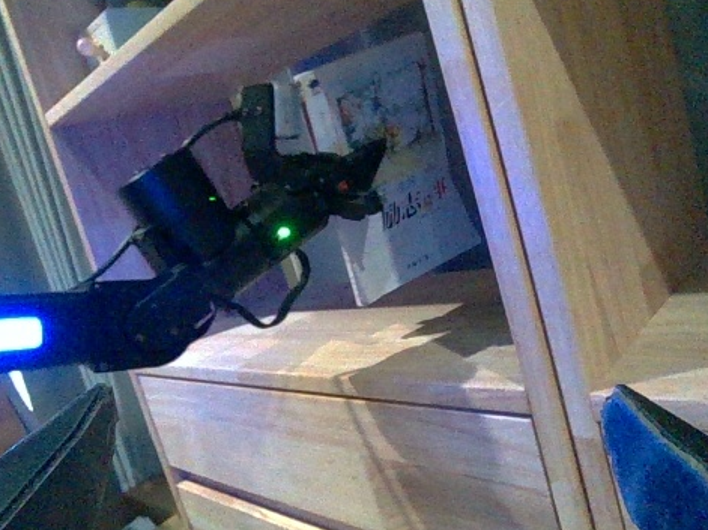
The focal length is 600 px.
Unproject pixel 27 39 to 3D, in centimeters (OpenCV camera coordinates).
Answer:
(-39.9, -27.7, 70.1)

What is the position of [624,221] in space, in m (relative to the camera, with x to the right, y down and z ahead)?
(0.182, -0.029, 0.418)

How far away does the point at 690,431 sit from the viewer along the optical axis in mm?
89

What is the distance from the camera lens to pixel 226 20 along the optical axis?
20.82 inches

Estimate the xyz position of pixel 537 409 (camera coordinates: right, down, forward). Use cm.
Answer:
(11.2, 8.8, 37.4)

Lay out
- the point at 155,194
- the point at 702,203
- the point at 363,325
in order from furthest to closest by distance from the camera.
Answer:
1. the point at 363,325
2. the point at 702,203
3. the point at 155,194

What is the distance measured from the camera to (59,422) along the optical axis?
0.275 ft

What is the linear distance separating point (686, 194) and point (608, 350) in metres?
0.23

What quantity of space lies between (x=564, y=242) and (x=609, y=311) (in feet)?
0.22

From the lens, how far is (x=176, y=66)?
634 mm

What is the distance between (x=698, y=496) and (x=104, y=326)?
1.166 feet

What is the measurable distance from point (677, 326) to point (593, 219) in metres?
0.10

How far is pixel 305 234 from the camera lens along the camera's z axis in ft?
1.47

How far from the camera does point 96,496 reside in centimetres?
8.8

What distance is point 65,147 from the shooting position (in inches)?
28.86

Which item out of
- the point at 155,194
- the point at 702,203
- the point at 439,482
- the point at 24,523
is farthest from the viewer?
the point at 702,203

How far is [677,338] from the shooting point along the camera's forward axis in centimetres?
39.4

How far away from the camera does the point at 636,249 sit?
0.43 m

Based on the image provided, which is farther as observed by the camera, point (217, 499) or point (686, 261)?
point (217, 499)

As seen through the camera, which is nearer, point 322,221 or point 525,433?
point 525,433

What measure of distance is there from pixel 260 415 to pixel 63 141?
17.07 inches

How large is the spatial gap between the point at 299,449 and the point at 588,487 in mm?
281

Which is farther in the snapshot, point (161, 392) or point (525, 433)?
point (161, 392)
